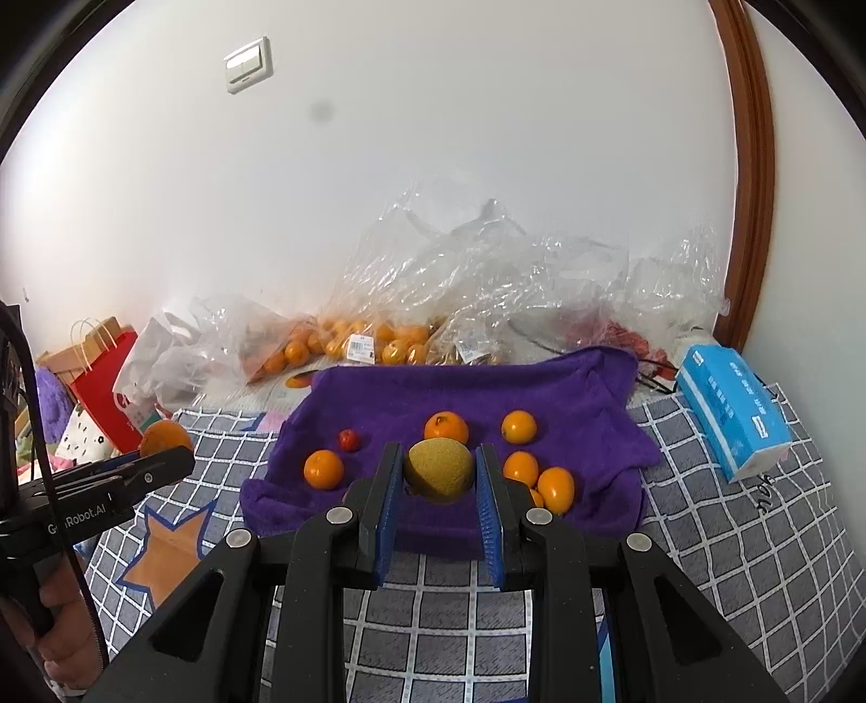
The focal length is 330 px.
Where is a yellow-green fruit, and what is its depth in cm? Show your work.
Location: (440, 467)
Endpoints: (432, 502), (447, 438)
Size in pixels = √((447 - 432)² + (502 - 438)²) = 66 px
Physical size ≈ 2.4 cm
Depth = focal length × physical size / size in pixels = 330 × 2.4 / 66 = 12.0 cm
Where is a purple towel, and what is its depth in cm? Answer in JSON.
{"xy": [575, 396], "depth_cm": 33.5}
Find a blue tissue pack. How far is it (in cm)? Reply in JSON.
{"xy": [726, 386], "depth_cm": 25.0}
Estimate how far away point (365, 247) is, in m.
0.41
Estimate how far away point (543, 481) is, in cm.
26.2
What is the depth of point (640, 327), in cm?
40.7
